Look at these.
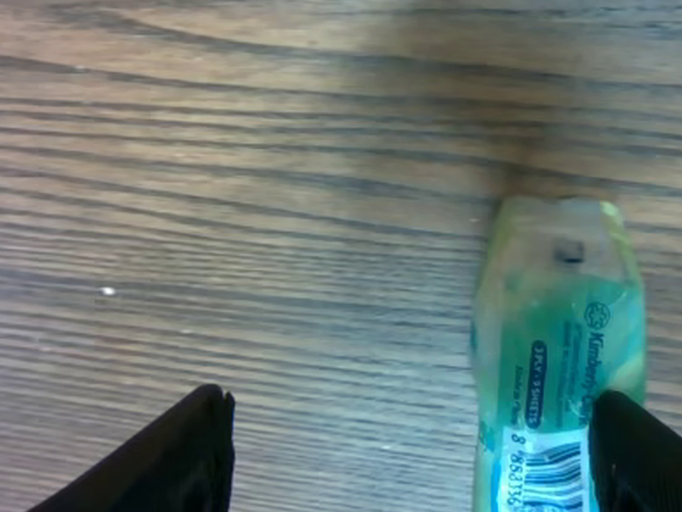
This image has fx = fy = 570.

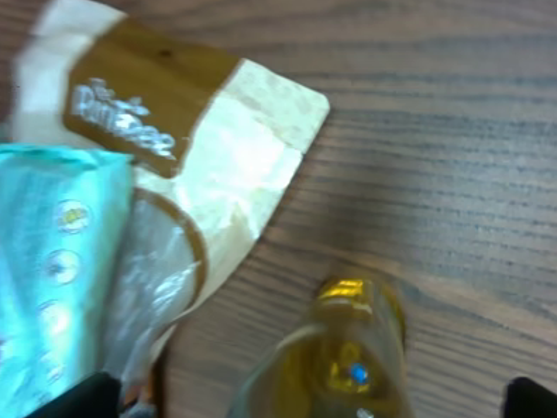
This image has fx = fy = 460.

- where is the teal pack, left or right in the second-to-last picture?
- Right
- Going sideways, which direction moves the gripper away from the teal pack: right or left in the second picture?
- Right
